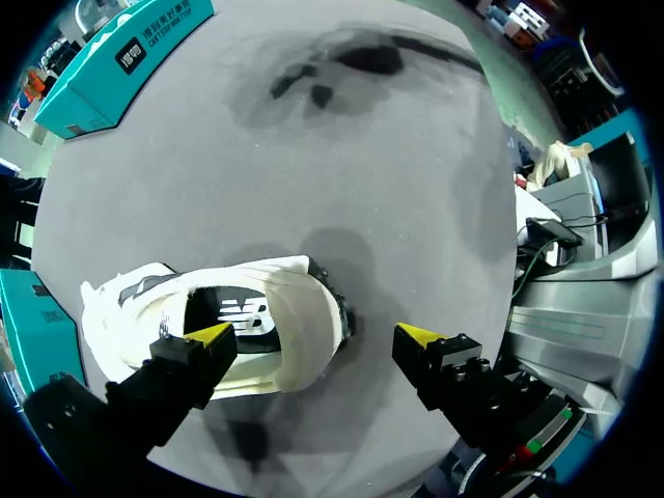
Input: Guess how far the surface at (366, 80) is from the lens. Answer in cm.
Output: Somewhere near 22.3 cm.
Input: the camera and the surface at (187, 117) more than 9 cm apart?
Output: yes
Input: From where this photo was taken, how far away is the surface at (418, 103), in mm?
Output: Depth: 226 mm.
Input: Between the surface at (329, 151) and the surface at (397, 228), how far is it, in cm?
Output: About 10.3 cm, straight-line.
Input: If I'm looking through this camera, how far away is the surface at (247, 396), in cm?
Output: That's 17.9 cm.
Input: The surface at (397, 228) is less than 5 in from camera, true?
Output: no
